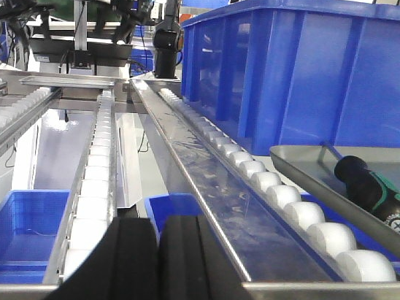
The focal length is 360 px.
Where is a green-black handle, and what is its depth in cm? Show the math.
Location: (369, 187)
Opposite edges: (361, 207), (384, 176)
Apparent span = √((384 - 361)² + (207 - 176)²) = 39 px
True span ≈ 2.9 cm
Depth = focal length · true span / apparent span = 360 · 2.9 / 39 = 26.8 cm
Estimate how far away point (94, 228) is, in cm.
24.9
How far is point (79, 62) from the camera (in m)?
1.268
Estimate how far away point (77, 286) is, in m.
0.076
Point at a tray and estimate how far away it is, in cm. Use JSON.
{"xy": [299, 157], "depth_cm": 39.0}
